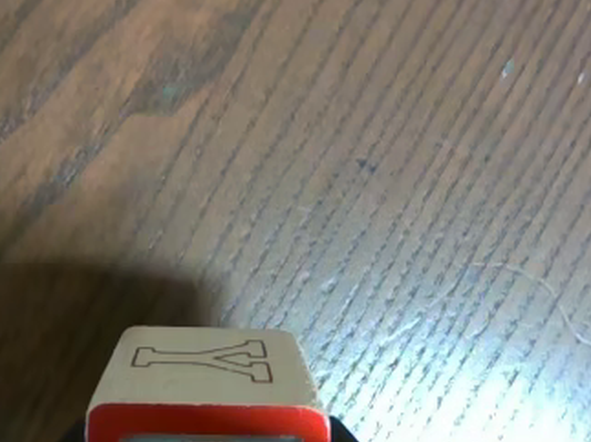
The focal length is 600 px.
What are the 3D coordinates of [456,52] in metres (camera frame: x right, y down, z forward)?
(0.033, -0.036, 0.135)

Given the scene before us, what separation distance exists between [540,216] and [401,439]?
0.057m

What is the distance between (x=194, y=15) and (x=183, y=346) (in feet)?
0.222

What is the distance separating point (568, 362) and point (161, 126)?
0.101m

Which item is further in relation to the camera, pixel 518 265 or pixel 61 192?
pixel 518 265

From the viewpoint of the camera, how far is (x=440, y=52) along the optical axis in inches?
5.29

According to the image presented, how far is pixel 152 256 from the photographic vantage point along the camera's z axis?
0.116m

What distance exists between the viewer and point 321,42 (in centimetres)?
12.7

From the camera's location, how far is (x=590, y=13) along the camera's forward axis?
144mm

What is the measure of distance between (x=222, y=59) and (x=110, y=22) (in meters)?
0.023

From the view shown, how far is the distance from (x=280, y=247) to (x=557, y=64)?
7.4 centimetres

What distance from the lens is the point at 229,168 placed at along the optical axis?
0.395ft

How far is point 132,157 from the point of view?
0.115m

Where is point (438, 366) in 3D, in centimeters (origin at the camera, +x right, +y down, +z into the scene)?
(2.9, 3.1, 13.1)

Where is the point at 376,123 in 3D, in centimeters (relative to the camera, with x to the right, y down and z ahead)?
(1.6, -2.0, 13.0)

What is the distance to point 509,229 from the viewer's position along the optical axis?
0.137 meters

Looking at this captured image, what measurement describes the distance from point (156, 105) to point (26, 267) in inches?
1.62

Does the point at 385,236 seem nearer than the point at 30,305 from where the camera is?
No

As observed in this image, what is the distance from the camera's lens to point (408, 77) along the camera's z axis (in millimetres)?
132

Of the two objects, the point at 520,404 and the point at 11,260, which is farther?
the point at 520,404

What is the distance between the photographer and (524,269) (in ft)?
0.450
